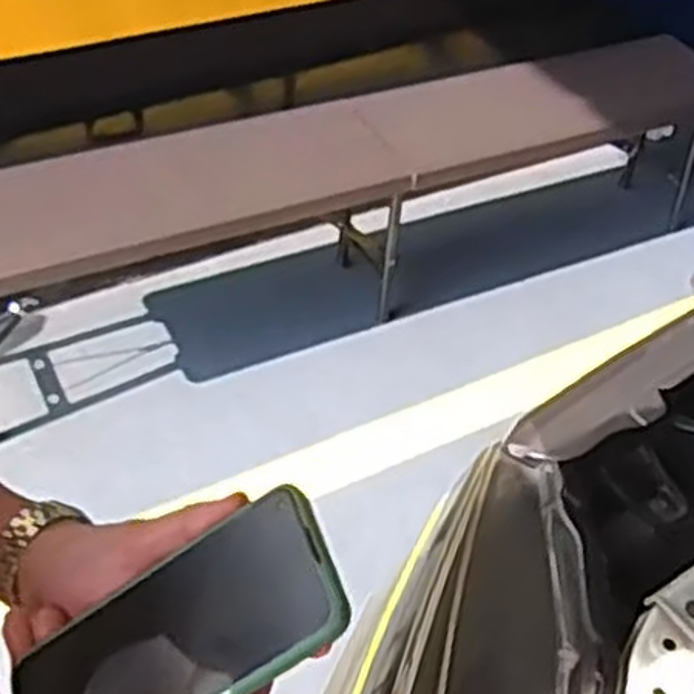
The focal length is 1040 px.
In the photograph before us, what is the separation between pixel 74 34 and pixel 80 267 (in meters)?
0.49

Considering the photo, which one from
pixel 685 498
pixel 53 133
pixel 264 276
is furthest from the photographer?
pixel 264 276

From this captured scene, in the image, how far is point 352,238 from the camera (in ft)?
7.97

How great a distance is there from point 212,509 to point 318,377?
1751 millimetres

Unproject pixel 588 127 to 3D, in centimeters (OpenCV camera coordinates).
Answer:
(52.4, -47.7, 220.9)

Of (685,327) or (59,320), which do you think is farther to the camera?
(59,320)

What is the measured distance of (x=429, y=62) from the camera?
2702 millimetres

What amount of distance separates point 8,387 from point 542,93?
1269 millimetres

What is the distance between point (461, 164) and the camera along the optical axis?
213.9 centimetres

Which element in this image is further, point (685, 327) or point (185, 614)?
point (685, 327)

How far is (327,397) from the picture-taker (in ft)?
7.24

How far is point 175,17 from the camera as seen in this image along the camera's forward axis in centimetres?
217.4

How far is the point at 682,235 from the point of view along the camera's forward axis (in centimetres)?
267.5

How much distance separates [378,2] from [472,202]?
1.736 ft

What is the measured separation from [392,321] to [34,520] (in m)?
1.83

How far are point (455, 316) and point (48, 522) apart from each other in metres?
1.90

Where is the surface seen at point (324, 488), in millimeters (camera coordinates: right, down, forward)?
(-39, 251, 1865)

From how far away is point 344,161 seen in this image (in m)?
2.10

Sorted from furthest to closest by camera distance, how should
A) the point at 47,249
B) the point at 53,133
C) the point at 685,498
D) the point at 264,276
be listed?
the point at 264,276 > the point at 53,133 > the point at 47,249 > the point at 685,498

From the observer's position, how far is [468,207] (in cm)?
254.2

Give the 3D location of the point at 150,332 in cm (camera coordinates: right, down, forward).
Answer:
(-42.7, -3.3, 228.5)

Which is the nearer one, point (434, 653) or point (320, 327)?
point (434, 653)

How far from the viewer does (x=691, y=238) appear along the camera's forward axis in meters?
2.68
